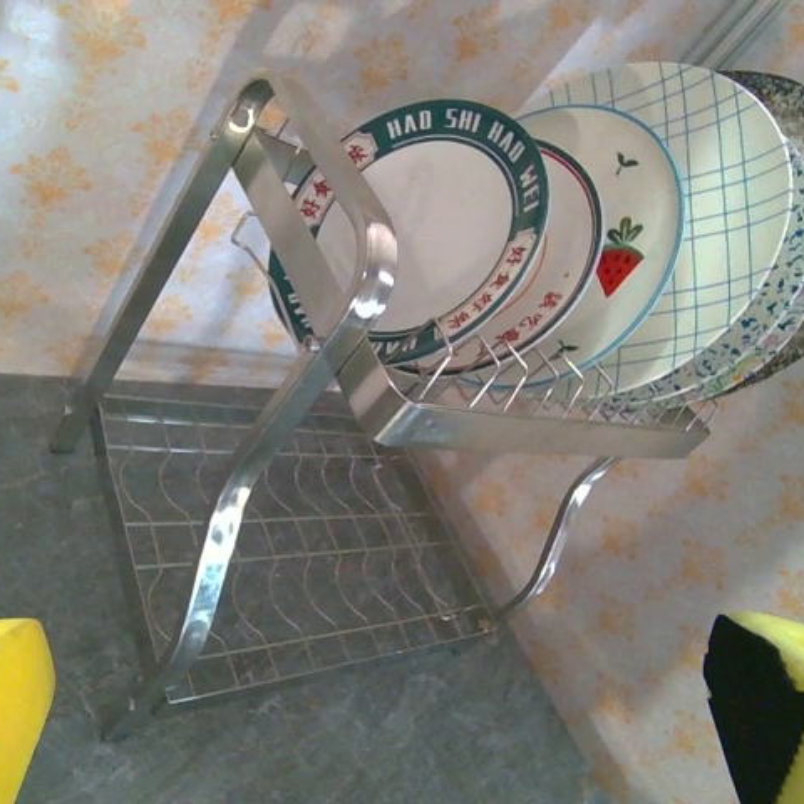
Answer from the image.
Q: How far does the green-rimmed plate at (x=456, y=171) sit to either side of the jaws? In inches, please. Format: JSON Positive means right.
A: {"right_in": 1.7}
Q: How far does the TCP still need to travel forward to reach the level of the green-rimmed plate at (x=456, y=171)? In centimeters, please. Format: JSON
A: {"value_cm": 34.4}
